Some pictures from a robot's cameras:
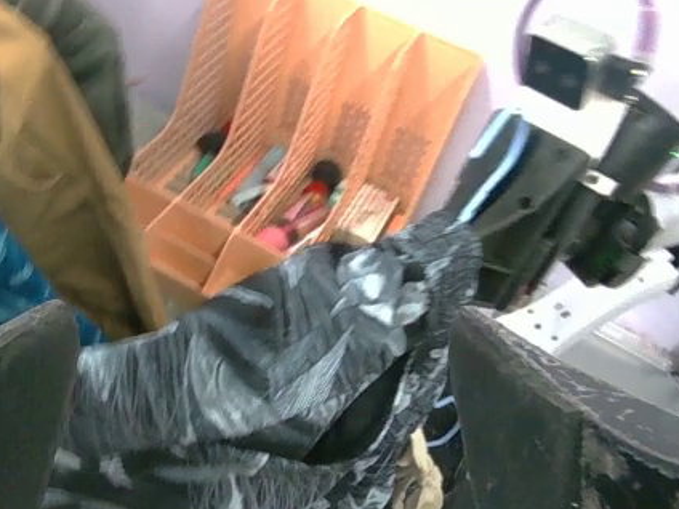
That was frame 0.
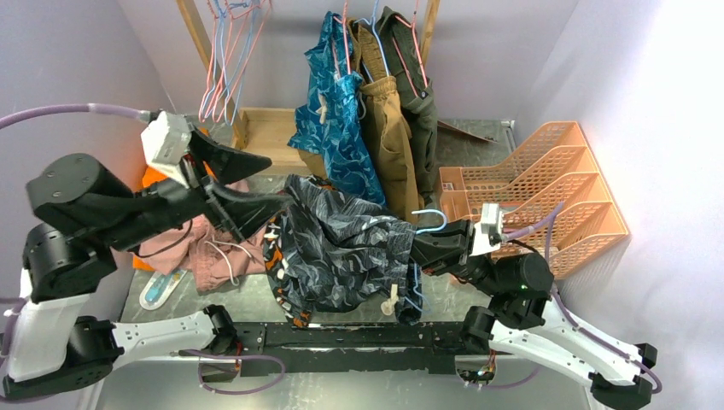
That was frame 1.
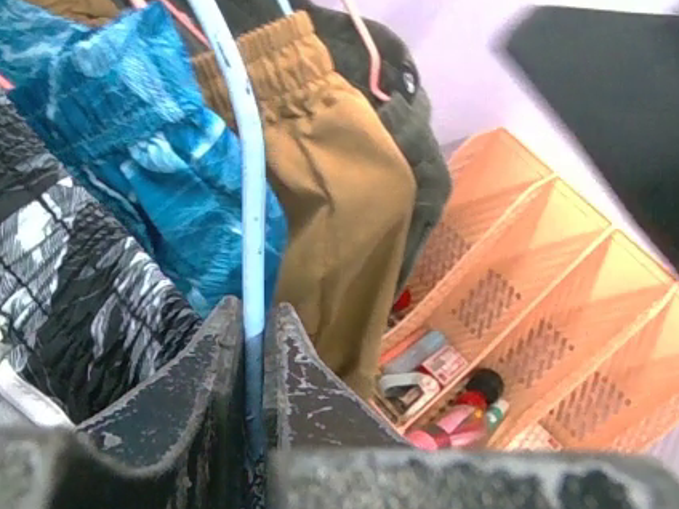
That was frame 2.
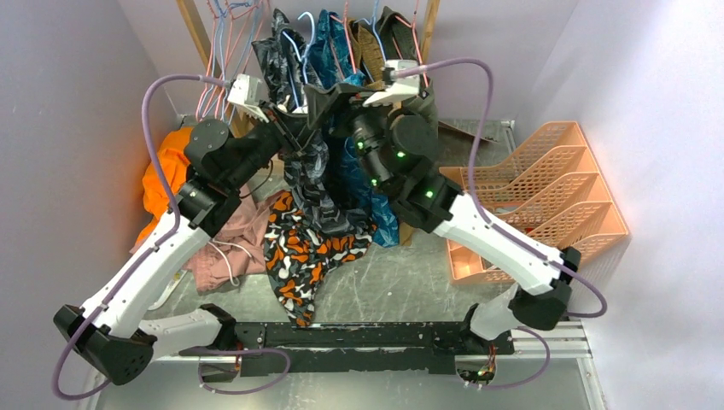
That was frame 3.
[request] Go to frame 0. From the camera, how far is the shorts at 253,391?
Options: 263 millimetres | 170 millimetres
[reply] 263 millimetres
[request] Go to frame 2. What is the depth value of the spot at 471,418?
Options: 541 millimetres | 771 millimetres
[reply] 771 millimetres
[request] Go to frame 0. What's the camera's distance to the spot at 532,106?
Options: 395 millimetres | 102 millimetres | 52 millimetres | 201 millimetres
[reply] 395 millimetres
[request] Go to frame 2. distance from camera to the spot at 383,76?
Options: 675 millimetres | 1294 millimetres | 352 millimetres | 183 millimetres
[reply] 352 millimetres
